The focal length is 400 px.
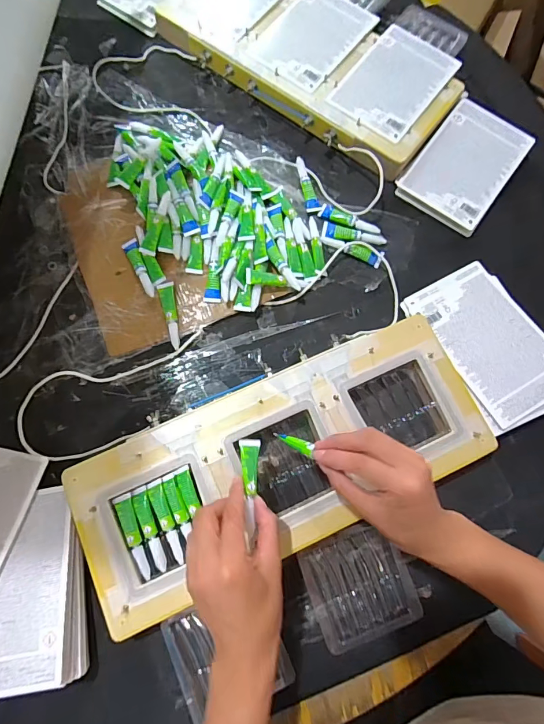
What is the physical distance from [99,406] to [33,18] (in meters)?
0.427

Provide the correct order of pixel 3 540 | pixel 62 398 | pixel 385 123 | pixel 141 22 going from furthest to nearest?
pixel 141 22
pixel 385 123
pixel 62 398
pixel 3 540

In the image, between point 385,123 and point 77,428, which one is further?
point 385,123

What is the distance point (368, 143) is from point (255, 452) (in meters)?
0.422

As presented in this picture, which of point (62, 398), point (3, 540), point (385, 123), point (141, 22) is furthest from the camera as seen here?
point (141, 22)

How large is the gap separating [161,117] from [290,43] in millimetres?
205

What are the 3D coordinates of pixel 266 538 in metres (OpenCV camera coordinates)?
(-0.005, 0.150, 0.347)

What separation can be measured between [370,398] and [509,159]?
1.272 feet

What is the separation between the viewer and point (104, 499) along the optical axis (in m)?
0.403

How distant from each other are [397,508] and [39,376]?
0.403 metres

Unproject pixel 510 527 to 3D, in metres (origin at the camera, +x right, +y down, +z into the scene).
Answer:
(0.262, 0.182, 0.451)

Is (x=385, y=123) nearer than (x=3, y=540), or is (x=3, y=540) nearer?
(x=3, y=540)

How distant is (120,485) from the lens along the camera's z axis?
0.408m

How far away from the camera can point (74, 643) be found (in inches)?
15.00

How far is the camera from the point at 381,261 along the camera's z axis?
0.507 m

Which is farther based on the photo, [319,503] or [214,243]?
[214,243]

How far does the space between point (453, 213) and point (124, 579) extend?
1.851ft

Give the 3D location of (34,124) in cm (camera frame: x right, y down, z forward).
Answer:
(-33.1, -33.0, 54.6)

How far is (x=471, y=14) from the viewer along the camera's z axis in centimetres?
113.5

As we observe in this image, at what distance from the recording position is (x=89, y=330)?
0.482 meters

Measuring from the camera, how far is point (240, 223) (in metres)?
0.497

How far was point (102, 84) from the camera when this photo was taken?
1.845 ft

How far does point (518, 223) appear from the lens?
1.903 feet
